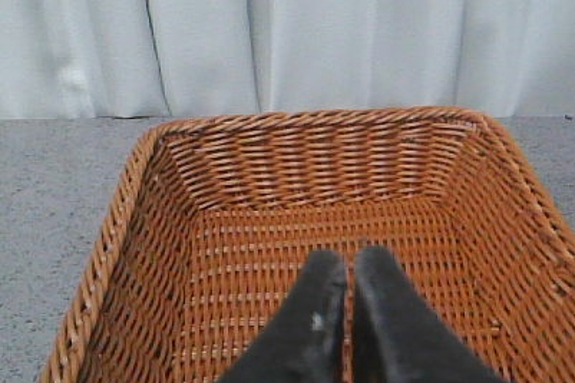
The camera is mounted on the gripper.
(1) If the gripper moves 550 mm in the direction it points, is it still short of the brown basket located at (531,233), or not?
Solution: no
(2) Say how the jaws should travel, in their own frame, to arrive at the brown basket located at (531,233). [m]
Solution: right: 0.103 m, down: 0.111 m and forward: 0.237 m
